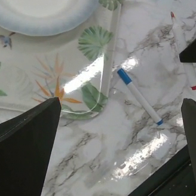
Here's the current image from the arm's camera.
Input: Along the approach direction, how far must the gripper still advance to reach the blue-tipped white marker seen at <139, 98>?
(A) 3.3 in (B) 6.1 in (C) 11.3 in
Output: B
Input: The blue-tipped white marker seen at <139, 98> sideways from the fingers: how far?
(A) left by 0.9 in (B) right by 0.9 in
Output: B
